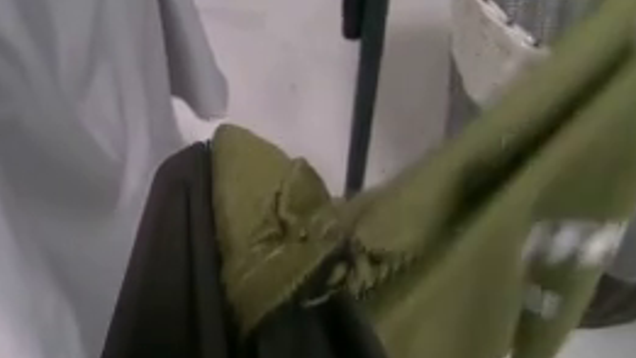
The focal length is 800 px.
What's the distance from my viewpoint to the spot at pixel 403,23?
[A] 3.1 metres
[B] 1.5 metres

B

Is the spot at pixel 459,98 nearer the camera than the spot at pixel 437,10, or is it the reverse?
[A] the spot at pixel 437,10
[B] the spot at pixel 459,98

B

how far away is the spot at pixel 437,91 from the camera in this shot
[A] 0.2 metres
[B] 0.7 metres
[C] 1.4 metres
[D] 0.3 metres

C

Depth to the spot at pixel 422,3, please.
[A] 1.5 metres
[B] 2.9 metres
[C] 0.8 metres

A

